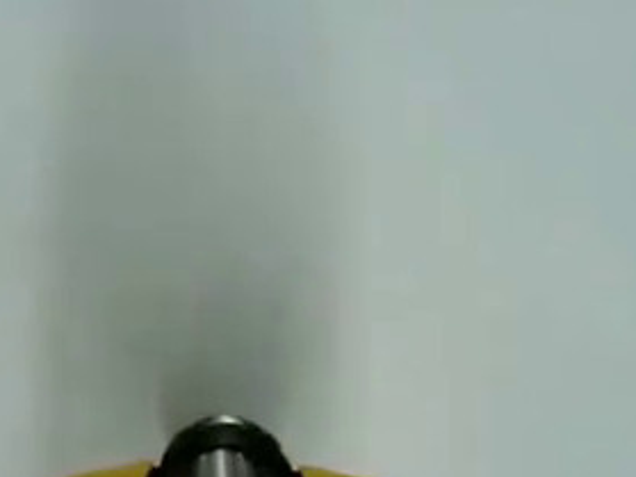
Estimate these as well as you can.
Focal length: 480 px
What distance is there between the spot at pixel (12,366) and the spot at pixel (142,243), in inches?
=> 2.2in
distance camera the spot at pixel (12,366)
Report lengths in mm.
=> 122mm
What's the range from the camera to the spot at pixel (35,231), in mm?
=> 129mm
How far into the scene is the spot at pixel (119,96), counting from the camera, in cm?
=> 14.2cm
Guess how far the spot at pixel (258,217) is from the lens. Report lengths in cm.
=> 14.5cm
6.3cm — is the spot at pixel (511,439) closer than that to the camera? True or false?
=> false
